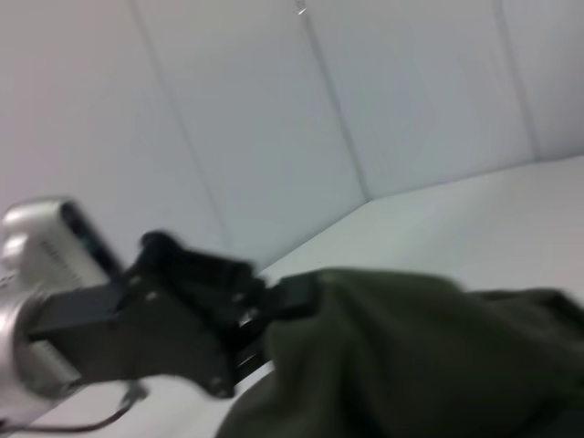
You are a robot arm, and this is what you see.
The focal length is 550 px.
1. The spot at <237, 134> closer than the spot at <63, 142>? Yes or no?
No.
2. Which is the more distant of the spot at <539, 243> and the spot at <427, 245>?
The spot at <427, 245>.
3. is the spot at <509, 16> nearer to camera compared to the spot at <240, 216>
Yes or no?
Yes.
